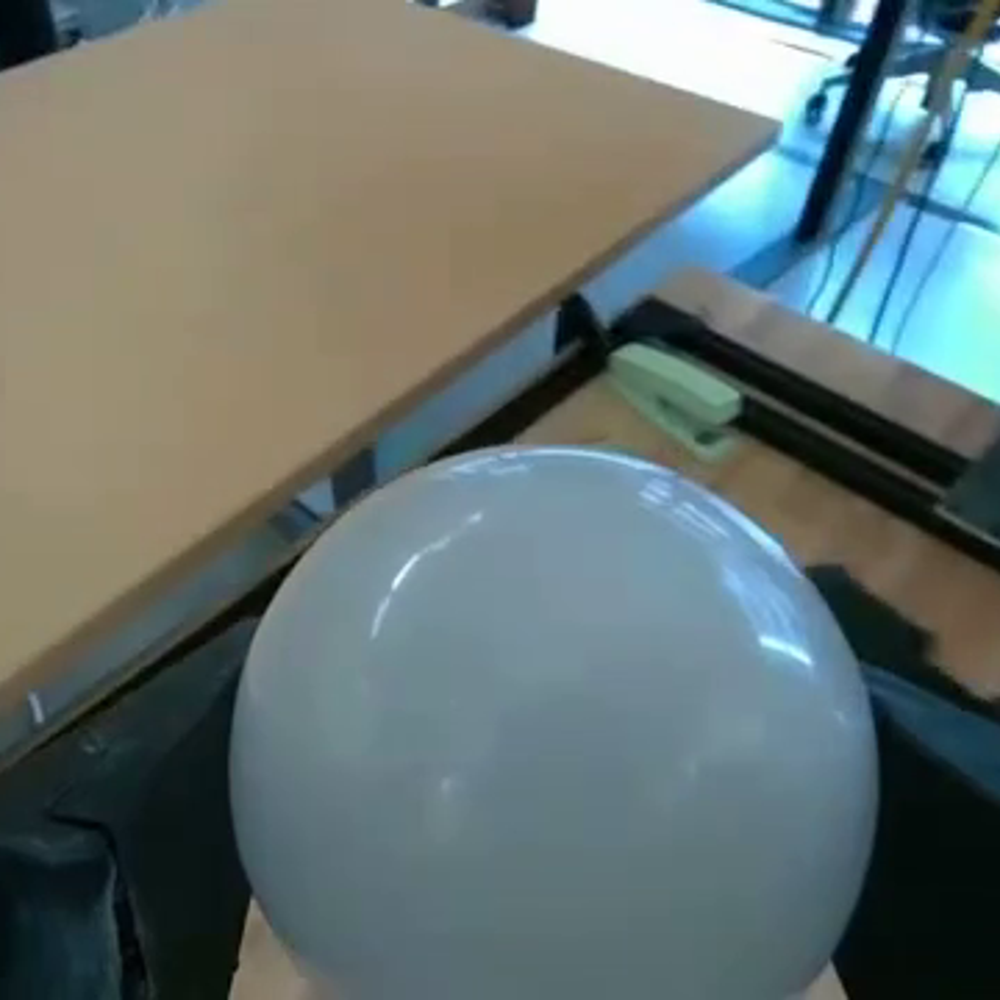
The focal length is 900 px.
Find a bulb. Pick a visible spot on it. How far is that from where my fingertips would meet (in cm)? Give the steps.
Where the fingertips would meet: at (496, 666), depth ≈ 11.0 cm
Bulb: at (556, 731), depth ≈ 6.9 cm
Ahead = object depth − fingertip depth = 6.9 − 11.0 = -4.1 cm
Right of the fingertips ≈ 0.1 cm
Down from the fingertips ≈ -0.2 cm
Straight-line distance = √(ahead² + right² + down²) = √((-4.1)² + 0.1² + (-0.2)²) = 4.1 cm
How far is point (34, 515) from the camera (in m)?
0.580
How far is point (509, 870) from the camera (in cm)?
6.8
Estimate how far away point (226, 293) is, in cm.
73.7
